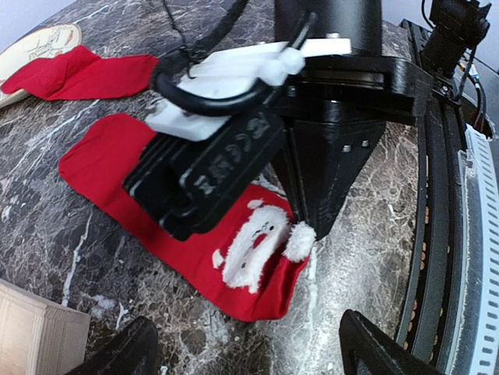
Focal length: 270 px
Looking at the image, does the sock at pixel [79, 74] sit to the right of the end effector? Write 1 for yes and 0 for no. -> 0
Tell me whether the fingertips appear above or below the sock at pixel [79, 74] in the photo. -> Below.
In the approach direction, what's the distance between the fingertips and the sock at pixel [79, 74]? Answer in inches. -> 9 inches.
